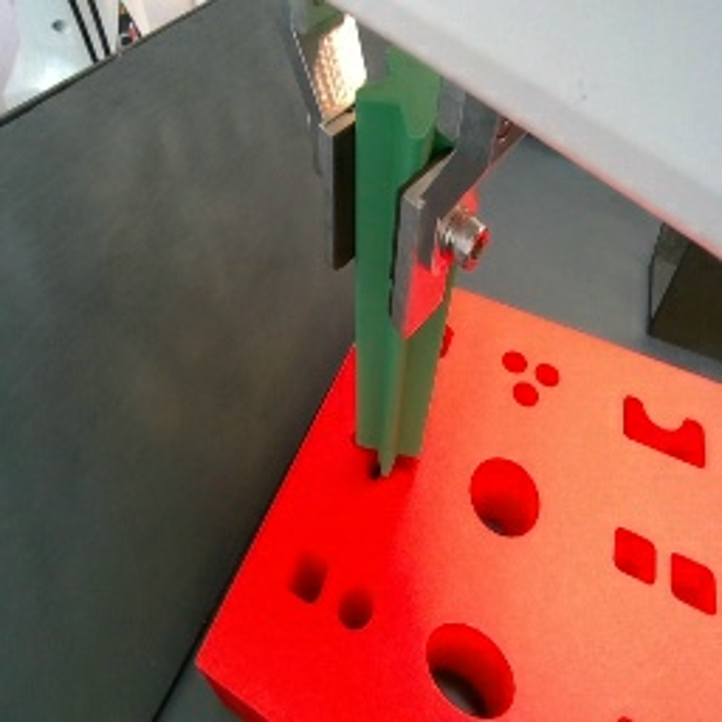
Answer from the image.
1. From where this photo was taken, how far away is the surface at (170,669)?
22.7 cm
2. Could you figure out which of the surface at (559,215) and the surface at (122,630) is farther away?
the surface at (559,215)
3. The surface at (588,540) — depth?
21.4 cm
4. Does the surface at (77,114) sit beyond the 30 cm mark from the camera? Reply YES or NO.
NO
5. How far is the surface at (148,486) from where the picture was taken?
23.3 cm
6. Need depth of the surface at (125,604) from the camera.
21.8 cm
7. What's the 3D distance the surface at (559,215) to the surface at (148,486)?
41.8 cm
